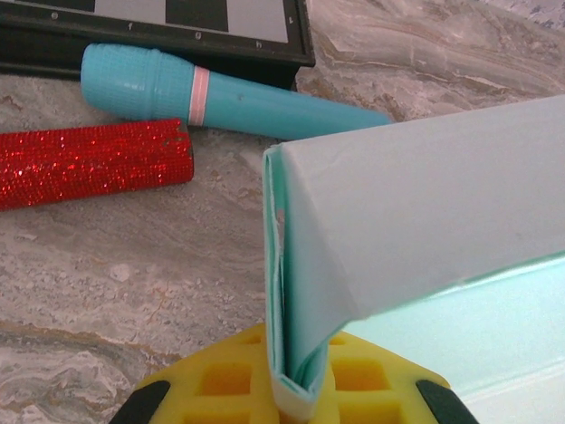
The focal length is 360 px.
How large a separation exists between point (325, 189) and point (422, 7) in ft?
1.279

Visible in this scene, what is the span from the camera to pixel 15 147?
173 millimetres

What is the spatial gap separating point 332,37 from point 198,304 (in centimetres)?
25.4

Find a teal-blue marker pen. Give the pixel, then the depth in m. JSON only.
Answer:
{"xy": [236, 96], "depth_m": 0.224}

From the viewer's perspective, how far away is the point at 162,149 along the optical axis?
0.198 meters

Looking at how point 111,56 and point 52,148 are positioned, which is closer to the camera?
point 52,148

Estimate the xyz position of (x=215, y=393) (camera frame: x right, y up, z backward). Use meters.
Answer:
(-0.013, -0.035, -0.069)

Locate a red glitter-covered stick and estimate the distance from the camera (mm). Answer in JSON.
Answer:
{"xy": [87, 162], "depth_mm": 184}

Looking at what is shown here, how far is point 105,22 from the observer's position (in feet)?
0.686

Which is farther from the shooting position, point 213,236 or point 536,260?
point 213,236

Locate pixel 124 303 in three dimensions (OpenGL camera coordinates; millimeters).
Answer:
(-90, -52, -201)

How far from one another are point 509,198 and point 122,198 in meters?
0.208

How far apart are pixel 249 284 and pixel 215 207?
55mm

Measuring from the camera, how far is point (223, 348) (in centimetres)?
7.6

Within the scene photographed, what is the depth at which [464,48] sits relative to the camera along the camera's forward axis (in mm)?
366

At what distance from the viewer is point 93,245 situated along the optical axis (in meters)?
0.206

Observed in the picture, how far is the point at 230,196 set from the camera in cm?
24.0

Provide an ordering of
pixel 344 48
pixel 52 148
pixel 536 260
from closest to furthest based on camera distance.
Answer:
pixel 536 260, pixel 52 148, pixel 344 48

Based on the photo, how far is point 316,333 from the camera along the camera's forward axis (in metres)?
0.063
